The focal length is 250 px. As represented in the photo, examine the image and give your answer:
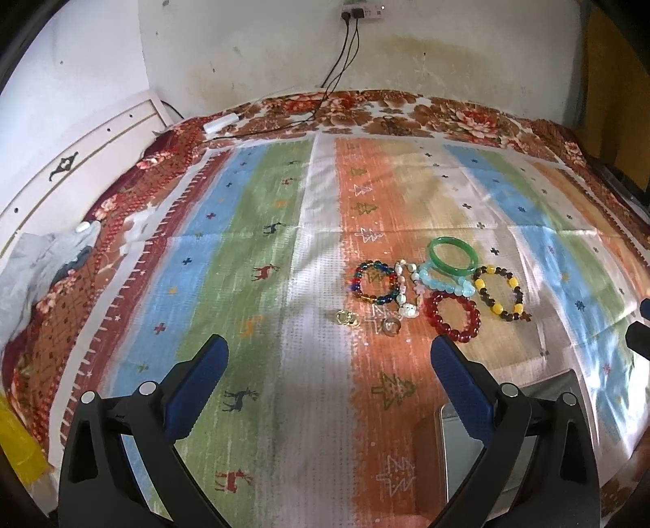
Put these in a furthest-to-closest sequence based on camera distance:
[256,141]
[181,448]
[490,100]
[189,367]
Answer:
1. [490,100]
2. [256,141]
3. [181,448]
4. [189,367]

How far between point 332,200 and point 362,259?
14.9cm

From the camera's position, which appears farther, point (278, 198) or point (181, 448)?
point (278, 198)

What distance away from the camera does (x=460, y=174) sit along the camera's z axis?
48.5 centimetres

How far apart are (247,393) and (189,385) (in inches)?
6.15

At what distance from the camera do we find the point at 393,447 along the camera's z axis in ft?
0.550

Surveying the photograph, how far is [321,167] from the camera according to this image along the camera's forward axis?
0.512 metres

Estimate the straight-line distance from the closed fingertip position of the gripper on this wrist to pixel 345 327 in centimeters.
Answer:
12.8

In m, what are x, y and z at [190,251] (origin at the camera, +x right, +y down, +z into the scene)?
(-0.219, -0.027, 0.349)

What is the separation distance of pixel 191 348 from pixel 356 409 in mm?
186

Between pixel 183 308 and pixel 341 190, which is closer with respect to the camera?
pixel 183 308

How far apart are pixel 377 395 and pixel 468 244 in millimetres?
249

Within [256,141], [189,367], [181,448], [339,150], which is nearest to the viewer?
[189,367]

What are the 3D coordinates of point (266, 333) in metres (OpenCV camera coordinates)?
(-0.066, 0.068, 0.250)

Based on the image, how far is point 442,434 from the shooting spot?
16.6 cm

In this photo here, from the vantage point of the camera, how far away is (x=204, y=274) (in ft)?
1.031

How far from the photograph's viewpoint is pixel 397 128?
0.693m

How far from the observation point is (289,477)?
150mm

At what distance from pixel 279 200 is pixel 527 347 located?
0.441 m

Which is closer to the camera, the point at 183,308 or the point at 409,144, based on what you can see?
the point at 183,308

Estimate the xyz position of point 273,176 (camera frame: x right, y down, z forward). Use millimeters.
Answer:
(-119, -195, 498)

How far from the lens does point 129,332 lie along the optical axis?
247 mm

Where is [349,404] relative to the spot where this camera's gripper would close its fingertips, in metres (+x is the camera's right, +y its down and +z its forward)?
(0.018, 0.086, 0.067)

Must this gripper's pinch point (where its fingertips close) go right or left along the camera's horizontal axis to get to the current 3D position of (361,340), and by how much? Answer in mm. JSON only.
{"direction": "right", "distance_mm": 33}

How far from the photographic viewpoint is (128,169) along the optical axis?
0.619 meters

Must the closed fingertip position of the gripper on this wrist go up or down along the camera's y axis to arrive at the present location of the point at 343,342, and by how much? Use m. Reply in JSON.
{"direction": "down", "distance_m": 0.039}

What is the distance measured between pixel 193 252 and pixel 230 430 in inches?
10.66
